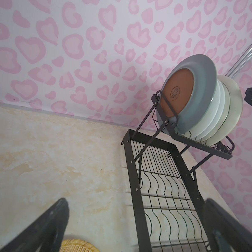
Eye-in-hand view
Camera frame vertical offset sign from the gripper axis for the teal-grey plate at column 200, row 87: up
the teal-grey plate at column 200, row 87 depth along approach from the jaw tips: 27.1 cm
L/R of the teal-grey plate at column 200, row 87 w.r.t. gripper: right
